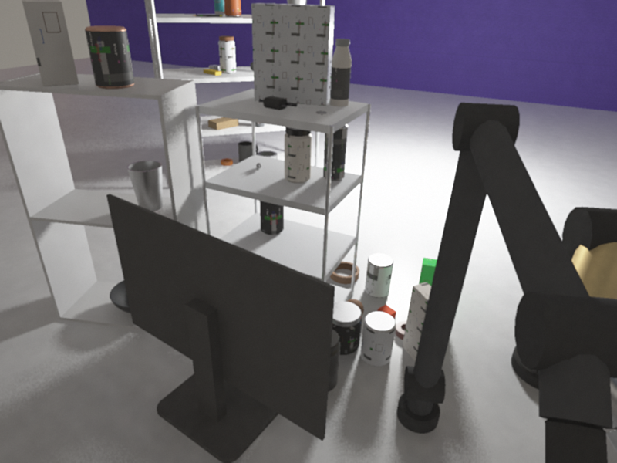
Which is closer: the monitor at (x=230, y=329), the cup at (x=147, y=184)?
monitor
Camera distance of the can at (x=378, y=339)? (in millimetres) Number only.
1005
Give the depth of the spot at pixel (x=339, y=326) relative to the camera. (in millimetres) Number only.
1036
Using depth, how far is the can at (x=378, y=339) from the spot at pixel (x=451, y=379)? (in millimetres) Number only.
197
